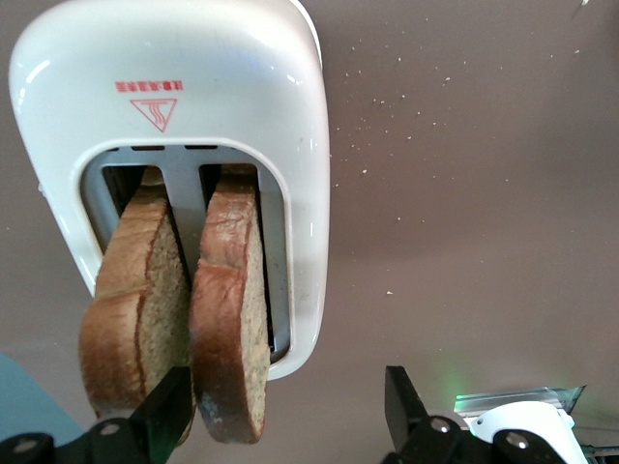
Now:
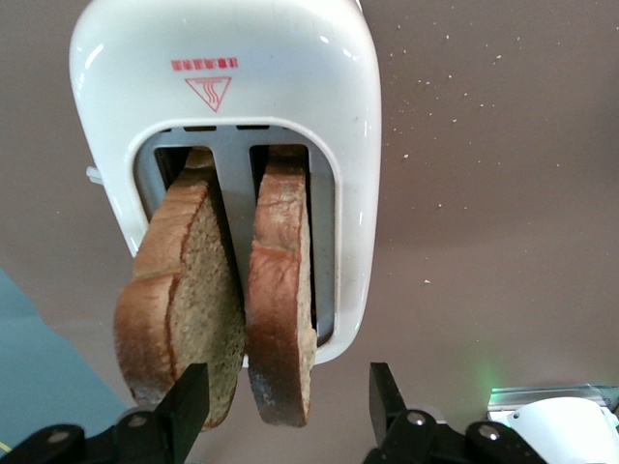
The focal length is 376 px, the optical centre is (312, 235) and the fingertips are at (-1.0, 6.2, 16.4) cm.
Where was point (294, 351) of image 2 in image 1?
[238, 368]
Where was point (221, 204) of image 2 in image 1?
[173, 222]
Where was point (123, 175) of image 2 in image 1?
[69, 193]
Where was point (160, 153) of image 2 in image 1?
[110, 171]
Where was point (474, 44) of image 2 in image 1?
[424, 67]
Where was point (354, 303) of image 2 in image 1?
[309, 317]
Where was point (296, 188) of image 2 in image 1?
[244, 206]
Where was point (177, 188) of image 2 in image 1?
[136, 206]
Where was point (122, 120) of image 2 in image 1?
[66, 138]
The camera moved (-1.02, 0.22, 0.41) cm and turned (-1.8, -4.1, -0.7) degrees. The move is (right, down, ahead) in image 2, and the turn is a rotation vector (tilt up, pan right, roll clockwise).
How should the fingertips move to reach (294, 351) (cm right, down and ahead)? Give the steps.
Same point in image 1: (238, 368)
Lens distortion: small
Corrected for the turn = (238, 368) rotated by (1.8, 4.1, 0.7) degrees = (265, 353)
Parallax in x = 265 - 294 = -29 px
Pixels from centre = 265 - 312 = -47 px
Depth = (focal length · move right - pixels from centre · move ahead) / parallax = (376 · (-1.02) - (-47) · 0.41) / (-29) = (-383.52 - (-19.27)) / (-29) = -364.25 / (-29) = 12.6 cm
Right of the camera = (x - centre x) · depth / focal length = (294 - 312) · 12.6 / 376 = -0.6 cm
Down from the camera = (y - centre y) · depth / focal length = (351 - 235) · 12.6 / 376 = 3.9 cm
Offset = (right, down, depth) - fingertips = (-0.6, 3.9, 12.6) - (-1.0, 6.2, 16.4) = (0.4, -2.3, -3.8) cm
Would closing now pinch that exact spot? no
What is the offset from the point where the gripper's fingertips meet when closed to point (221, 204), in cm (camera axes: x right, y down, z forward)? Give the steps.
Same point in image 1: (173, 222)
Lens distortion: small
Corrected for the turn = (173, 222) rotated by (1.8, 4.1, 0.7) degrees = (203, 209)
Parallax in x = 203 - 221 = -18 px
Pixels from centre = 203 - 312 = -109 px
Depth = (focal length · move right - pixels from centre · move ahead) / parallax = (376 · (-1.02) - (-109) · 0.41) / (-18) = (-383.52 - (-44.69)) / (-18) = -338.83 / (-18) = 18.8 cm
Right of the camera = (x - centre x) · depth / focal length = (221 - 312) · 18.8 / 376 = -4.5 cm
Down from the camera = (y - centre y) · depth / focal length = (204 - 235) · 18.8 / 376 = -1.6 cm
Offset = (right, down, depth) - fingertips = (-4.5, -1.6, 18.8) - (-1.0, 6.2, 16.4) = (-3.5, -7.8, 2.4) cm
Would closing now pinch that exact spot? no
